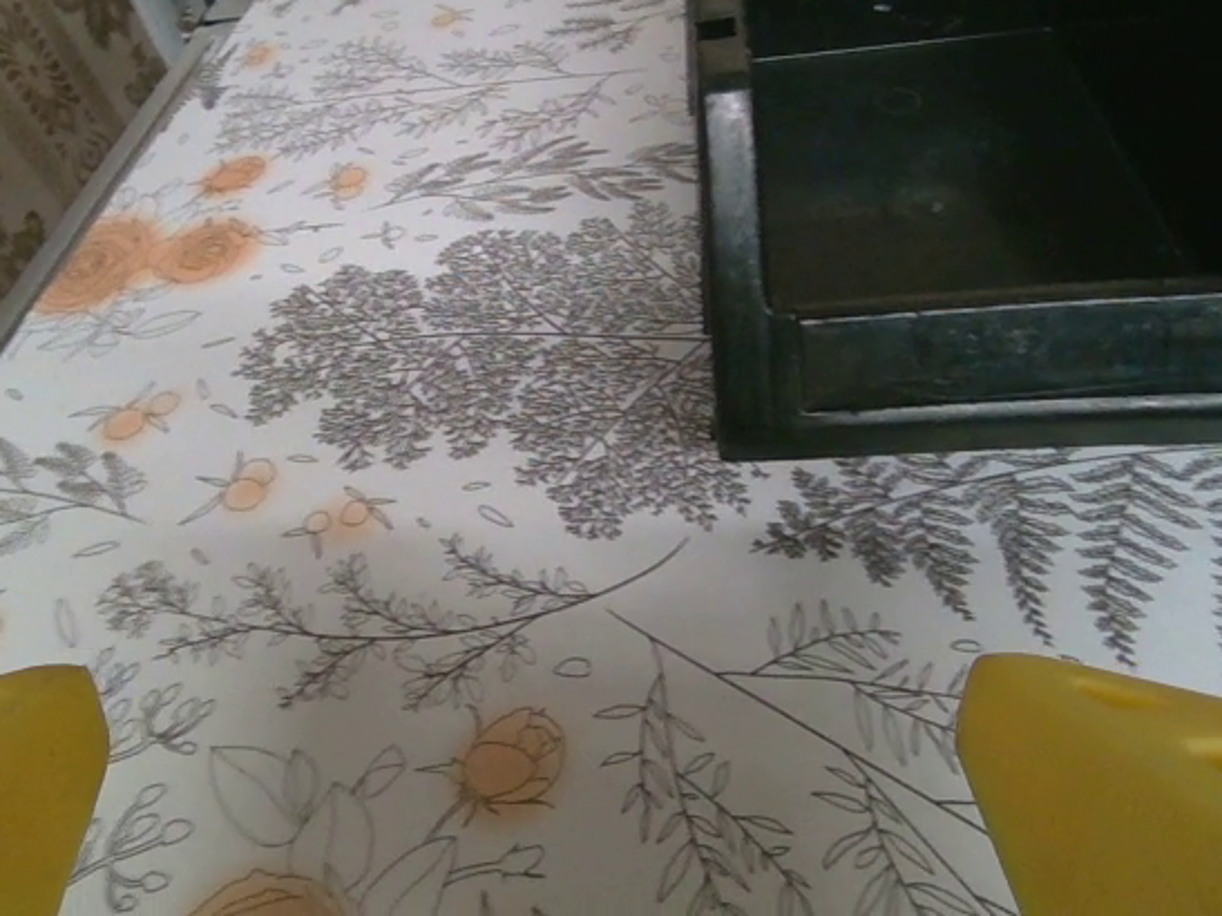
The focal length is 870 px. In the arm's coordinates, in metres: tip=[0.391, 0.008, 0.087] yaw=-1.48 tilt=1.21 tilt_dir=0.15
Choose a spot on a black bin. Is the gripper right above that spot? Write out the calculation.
Black bin: at (955, 179)
Going straight down, the gripper lands at: (602, 870)
Error right in the image: about 0.107 m
Error up in the image: about 0.157 m
Image right, in the arm's axes = (cos(yaw), sin(yaw)) = (cos(-1.48), sin(-1.48)) = (0.091, -0.996)
Image up, in the arm's axes = (-sin(yaw), cos(yaw)) = (0.996, 0.091)
Move = error right * image right + error up * image up = 0.107 * (0.091, -0.996) + 0.157 * (0.996, 0.091) = (0.166, -0.092) m
Target = tip + move = (0.391, 0.008) + (0.166, -0.092) = (0.557, -0.084) m
Distance to move = sqrt(0.166^2 + (-0.092)^2) = 0.190 m
Lined up (within 0.02 m)? 0.190 >= 0.02, so no
